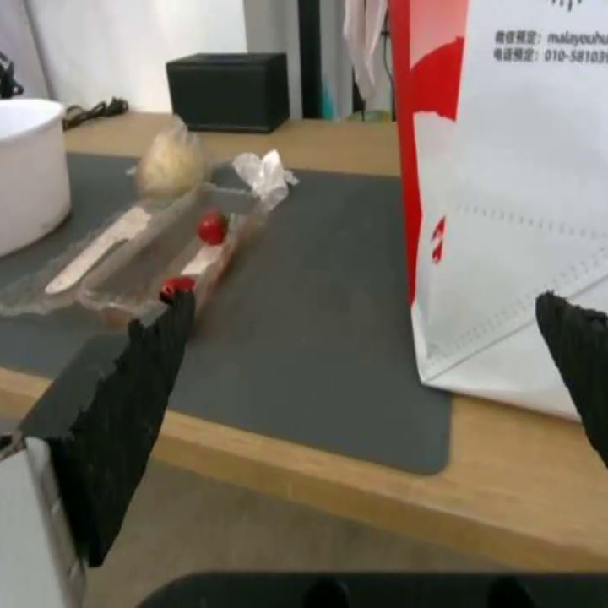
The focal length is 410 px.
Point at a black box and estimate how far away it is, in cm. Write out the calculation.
Location: (225, 91)
Edges: (171, 92), (288, 92)
Apparent size = 288 − 171 = 117 px
True size ≈ 22.7 cm
Distance = focal length × true size ÷ apparent size = 410 × 22.7 ÷ 117 = 79.5 cm
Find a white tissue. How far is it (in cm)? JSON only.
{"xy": [263, 174], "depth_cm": 51.8}
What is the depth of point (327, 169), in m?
0.62
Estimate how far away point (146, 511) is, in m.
1.23
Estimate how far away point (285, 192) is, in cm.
53.4
